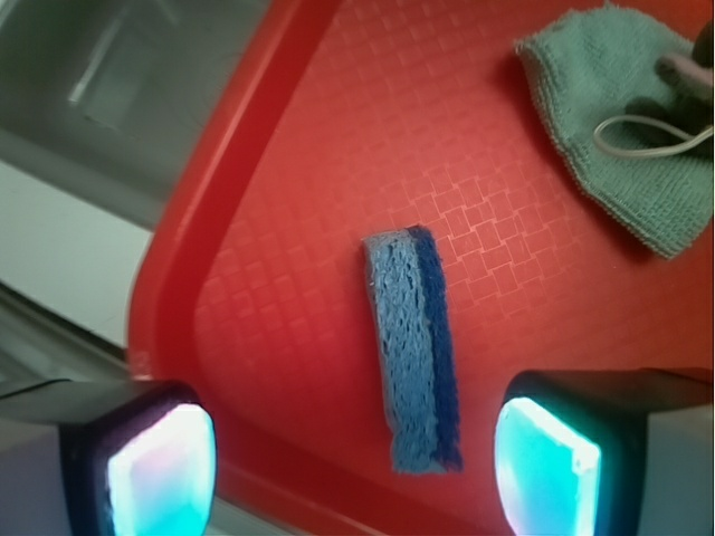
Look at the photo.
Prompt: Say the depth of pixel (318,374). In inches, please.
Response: 7.1 inches.

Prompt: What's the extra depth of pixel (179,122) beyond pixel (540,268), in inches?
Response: 1.7 inches.

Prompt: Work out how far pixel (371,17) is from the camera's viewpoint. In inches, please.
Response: 7.8 inches.

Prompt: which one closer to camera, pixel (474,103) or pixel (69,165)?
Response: Pixel (474,103).

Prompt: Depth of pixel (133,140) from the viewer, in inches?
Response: 8.5 inches.

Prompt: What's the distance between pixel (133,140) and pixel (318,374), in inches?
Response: 7.0 inches.

